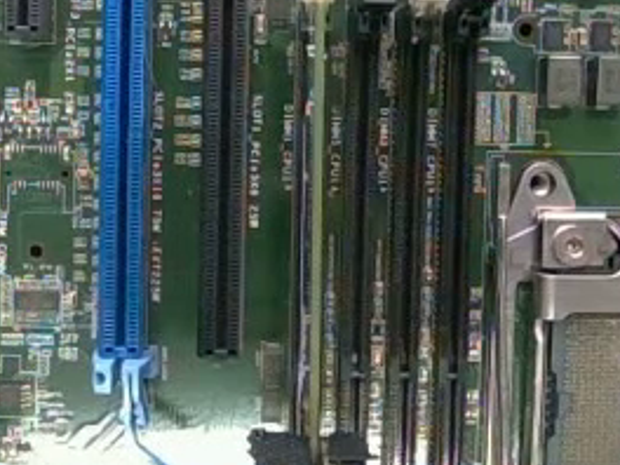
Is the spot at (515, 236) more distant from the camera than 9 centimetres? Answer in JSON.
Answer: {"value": true}
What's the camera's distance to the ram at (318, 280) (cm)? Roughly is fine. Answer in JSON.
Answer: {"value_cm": 19}
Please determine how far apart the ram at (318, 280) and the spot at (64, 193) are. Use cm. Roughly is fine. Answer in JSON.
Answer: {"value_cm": 6}
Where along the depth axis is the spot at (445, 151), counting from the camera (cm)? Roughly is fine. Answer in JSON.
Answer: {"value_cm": 19}
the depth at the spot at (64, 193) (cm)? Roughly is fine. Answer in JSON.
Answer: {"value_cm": 19}
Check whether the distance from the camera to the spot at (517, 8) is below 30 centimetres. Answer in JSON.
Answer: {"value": true}
